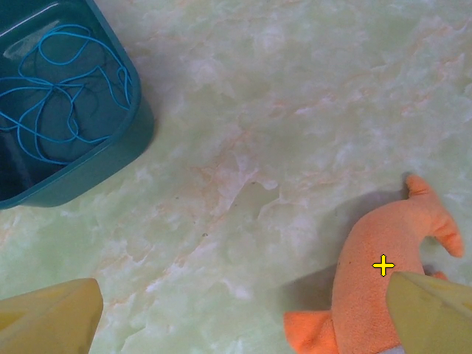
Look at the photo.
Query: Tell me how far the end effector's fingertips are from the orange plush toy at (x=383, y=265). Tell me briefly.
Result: 5.0 inches, roughly.
